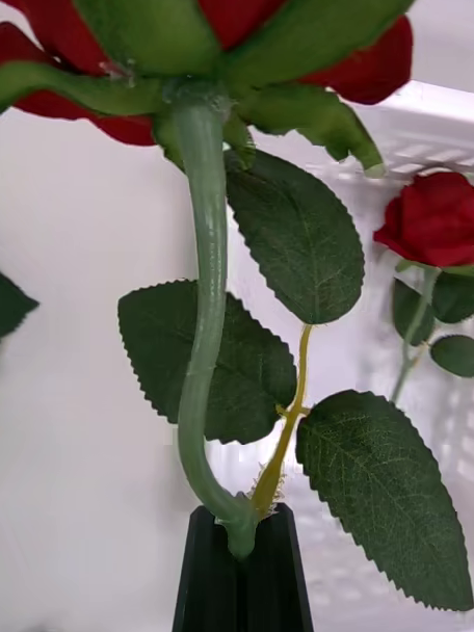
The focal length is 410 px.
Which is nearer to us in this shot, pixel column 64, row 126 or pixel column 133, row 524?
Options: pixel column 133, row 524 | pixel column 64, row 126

pixel column 64, row 126

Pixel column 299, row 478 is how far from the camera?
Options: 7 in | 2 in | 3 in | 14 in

14 in

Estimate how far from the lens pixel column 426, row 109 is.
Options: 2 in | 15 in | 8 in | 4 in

8 in

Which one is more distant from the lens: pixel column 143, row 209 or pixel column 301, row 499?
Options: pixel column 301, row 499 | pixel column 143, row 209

pixel column 301, row 499

